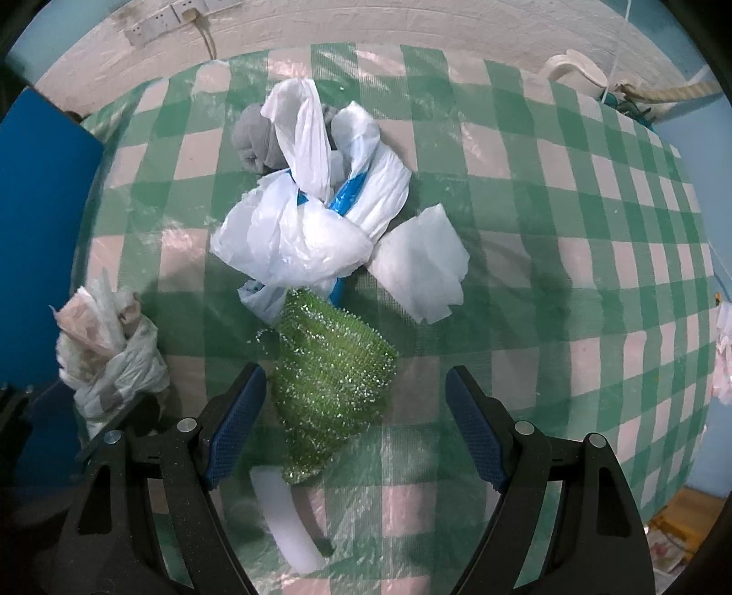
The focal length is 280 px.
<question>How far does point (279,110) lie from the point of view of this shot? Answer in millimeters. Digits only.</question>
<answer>79</answer>
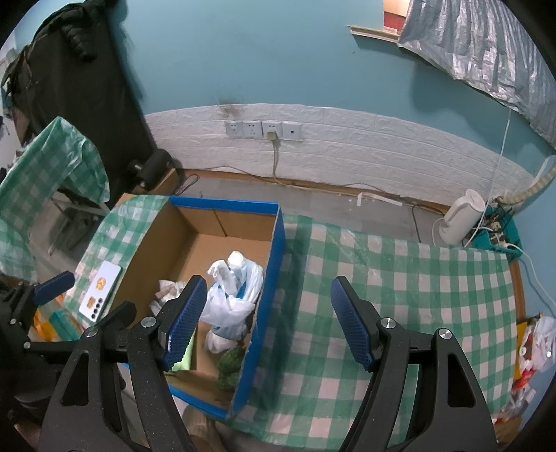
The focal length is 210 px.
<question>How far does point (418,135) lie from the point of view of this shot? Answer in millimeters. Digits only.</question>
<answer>622</answer>
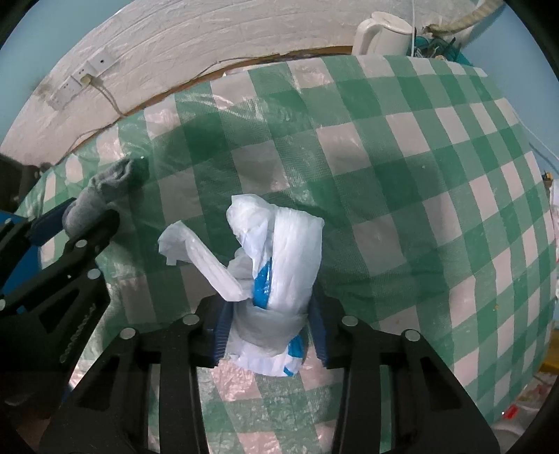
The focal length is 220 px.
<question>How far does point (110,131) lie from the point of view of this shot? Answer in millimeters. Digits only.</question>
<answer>139</answer>
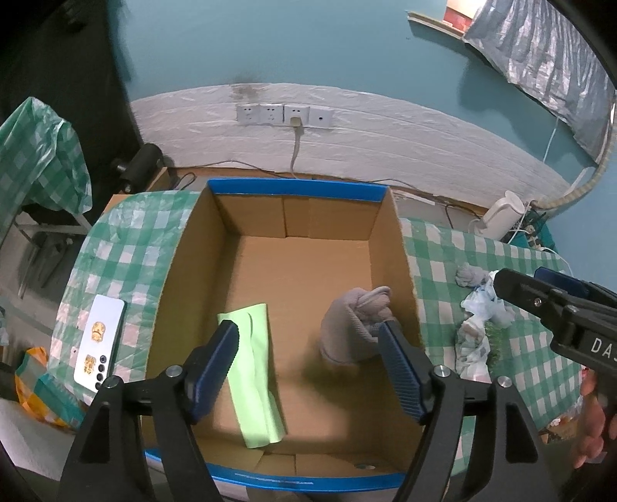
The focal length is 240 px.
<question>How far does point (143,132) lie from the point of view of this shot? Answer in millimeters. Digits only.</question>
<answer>747</answer>
